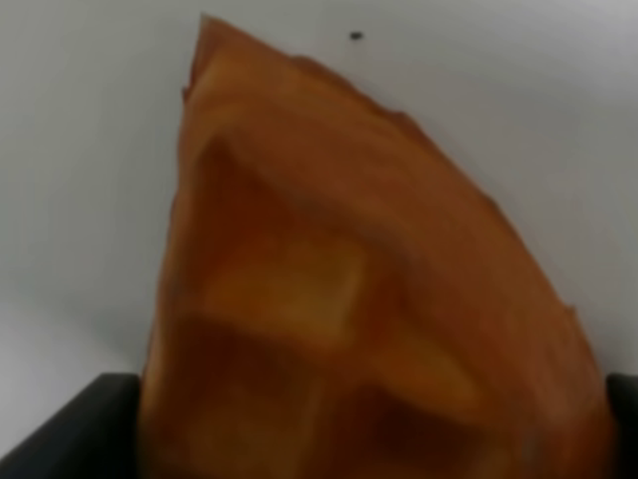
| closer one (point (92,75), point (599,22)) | point (599,22) |
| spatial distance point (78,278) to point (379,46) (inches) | 2.5 |
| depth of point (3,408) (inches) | 5.8 |
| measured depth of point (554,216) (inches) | 4.5 |
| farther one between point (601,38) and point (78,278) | point (78,278) |
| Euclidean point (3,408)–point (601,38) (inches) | 4.5 |
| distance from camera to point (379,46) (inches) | 4.6 |
